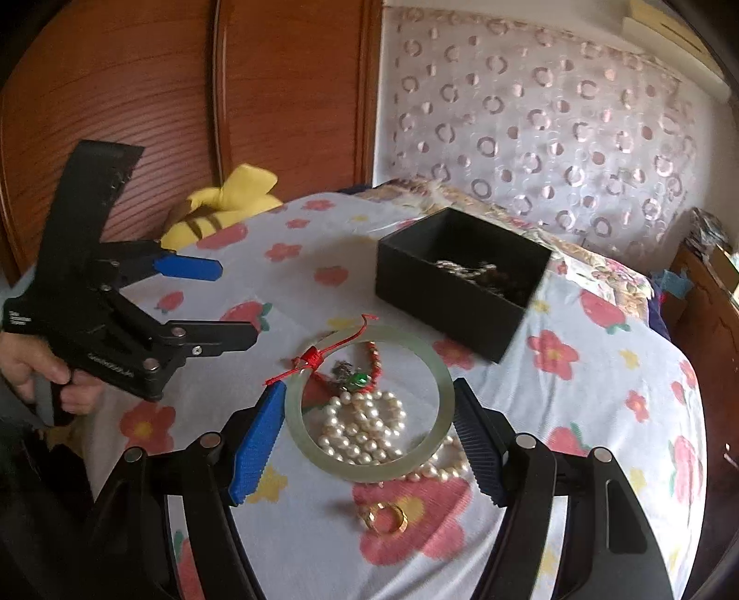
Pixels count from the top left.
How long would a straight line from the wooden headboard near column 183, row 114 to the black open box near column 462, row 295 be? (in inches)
34.0
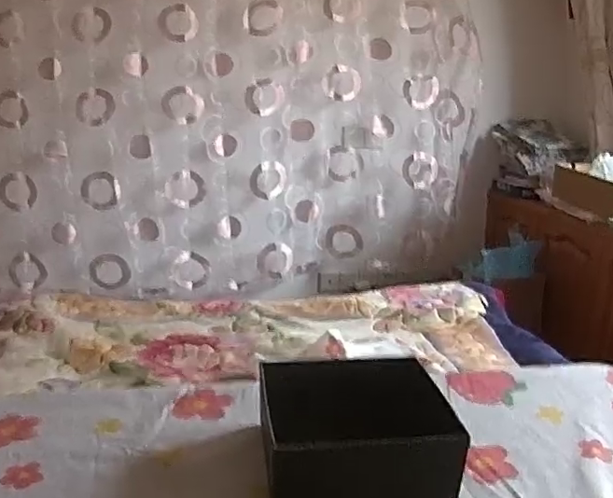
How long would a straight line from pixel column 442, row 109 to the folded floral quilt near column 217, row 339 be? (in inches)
57.4
